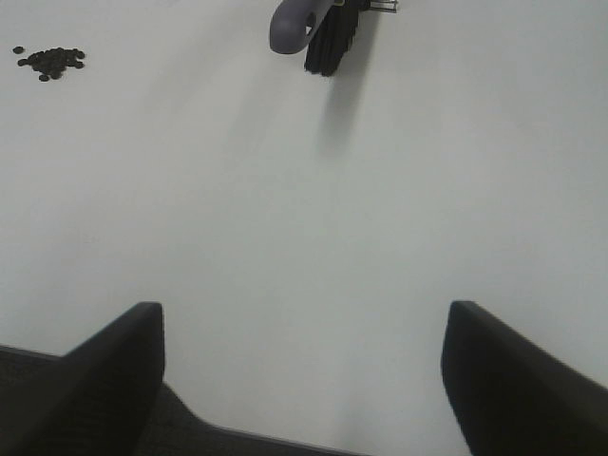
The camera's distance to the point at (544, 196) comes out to 43 centimetres.
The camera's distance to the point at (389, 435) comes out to 32 centimetres.
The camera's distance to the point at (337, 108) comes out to 48 centimetres.
